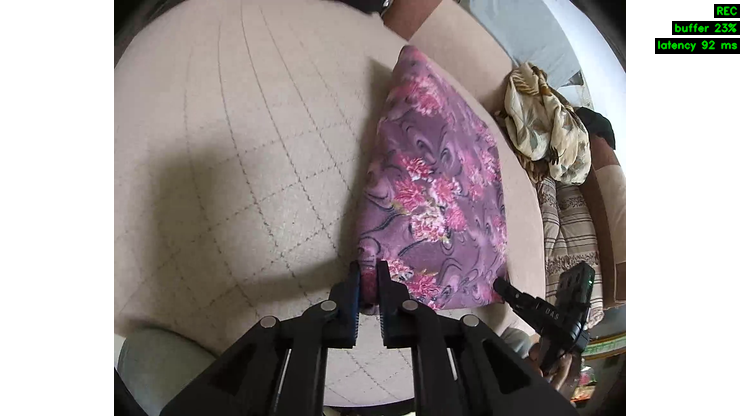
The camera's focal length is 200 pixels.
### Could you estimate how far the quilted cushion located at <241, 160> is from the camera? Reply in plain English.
Relative to the camera, the quilted cushion located at <241, 160> sits at a depth of 4.1in.

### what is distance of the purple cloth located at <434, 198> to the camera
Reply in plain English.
The photo places the purple cloth located at <434, 198> at a depth of 6.0in.

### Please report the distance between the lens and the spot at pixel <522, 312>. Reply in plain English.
Along the camera's viewing axis, the spot at pixel <522, 312> is 6.1in out.

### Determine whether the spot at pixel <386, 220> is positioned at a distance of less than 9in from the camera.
yes

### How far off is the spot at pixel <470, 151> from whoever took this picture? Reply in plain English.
Seen from the camera, the spot at pixel <470, 151> lies at a depth of 7.9in.

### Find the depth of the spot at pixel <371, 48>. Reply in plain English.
Seen from the camera, the spot at pixel <371, 48> lies at a depth of 9.8in.

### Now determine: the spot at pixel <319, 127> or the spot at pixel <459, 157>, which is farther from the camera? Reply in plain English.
Ranking the spot at pixel <319, 127> and the spot at pixel <459, 157> by depth, the farther comes out as the spot at pixel <459, 157>.

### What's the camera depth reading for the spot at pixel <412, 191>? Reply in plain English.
The distance between the lens and the spot at pixel <412, 191> is 5.7in.

